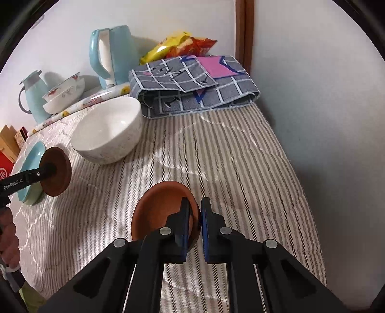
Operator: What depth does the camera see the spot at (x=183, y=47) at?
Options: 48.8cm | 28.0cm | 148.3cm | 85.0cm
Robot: 28.0cm
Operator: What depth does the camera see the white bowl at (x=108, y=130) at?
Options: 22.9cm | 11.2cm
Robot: 22.9cm
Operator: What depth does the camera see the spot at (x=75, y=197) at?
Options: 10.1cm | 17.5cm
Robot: 17.5cm
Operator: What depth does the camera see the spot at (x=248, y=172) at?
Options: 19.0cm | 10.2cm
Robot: 19.0cm
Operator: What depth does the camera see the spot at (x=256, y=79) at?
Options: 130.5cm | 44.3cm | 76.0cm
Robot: 44.3cm
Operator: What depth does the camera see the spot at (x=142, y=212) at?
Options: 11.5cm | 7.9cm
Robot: 11.5cm
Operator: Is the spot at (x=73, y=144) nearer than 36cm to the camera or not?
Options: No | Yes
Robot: Yes
